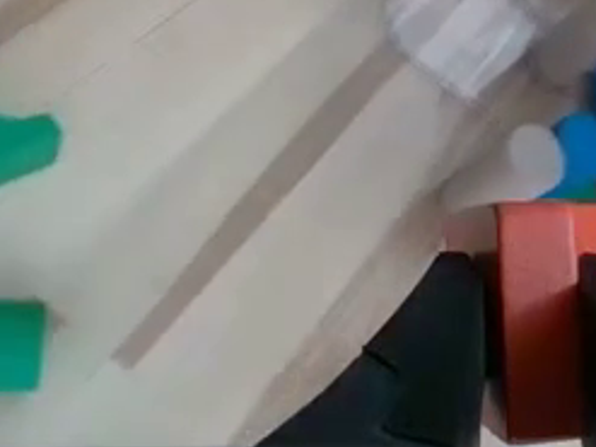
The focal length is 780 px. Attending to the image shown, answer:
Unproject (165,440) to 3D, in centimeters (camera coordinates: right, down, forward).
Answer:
(-4.5, 7.6, 29.8)

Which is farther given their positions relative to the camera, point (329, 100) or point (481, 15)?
point (481, 15)

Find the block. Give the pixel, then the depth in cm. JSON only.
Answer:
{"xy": [529, 349], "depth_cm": 9.2}

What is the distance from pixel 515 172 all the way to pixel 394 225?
6.4 centimetres

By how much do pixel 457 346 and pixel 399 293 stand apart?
0.891 feet

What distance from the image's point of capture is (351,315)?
1.101 feet

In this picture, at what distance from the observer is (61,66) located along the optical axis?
32.8 centimetres

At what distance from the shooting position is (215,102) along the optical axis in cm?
34.6

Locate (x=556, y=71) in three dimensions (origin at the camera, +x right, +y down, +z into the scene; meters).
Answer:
(0.140, -0.083, 0.408)

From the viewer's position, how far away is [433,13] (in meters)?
0.40

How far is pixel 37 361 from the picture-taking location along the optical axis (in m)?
0.27

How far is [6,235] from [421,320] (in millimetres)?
247

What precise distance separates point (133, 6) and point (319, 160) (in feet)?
0.34

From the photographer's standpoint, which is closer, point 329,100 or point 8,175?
point 8,175

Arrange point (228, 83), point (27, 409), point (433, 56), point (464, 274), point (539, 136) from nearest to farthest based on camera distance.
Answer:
1. point (464, 274)
2. point (27, 409)
3. point (539, 136)
4. point (228, 83)
5. point (433, 56)

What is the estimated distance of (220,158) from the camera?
13.32 inches

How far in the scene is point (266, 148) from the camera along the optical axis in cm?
34.6

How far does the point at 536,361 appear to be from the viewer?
0.09 metres
